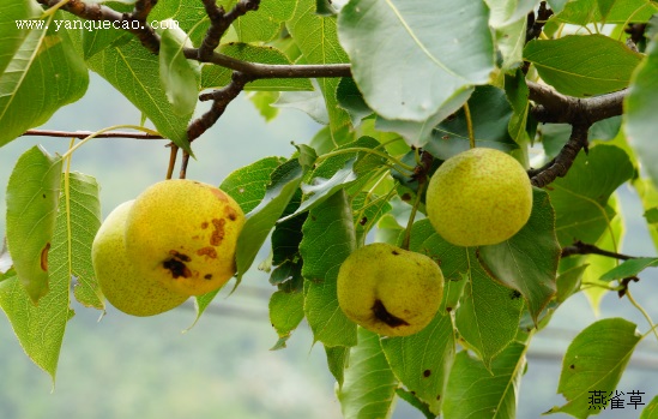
Operator: I want to know how far the large green leaf near (325,269) is from the camera. I need it in centimeters. No need to be exact. Leave out the unit.
Robot: 78
Operator: So how far away from us is the yellow-green pear near (183,235) in this picture? I need it in centimeters. No need to be exact. Leave out the unit.
Robot: 71
Operator: I'm trying to figure out how much farther back the thick branch near (573,106) is than the pear stem near (469,125). Any idea? I need it in centimeters. No need to be exact. Leave out the unit.
Robot: 12
Operator: Give me the range from the camera to the green leaf near (32,217). I need it in centimeters. No need to be exact. Leave out the unit.
Robot: 76
Operator: How much distance lies between the yellow-green pear near (183,235) and the thick branch near (573,106), point to point? I need it in centimeters. No need to be exact. Leave out the unit.
Robot: 28
Operator: I'd like the distance from the camera to the surface at (584,61). I need it in centimeters. No need to be exact. Leave out the unit.
Robot: 80
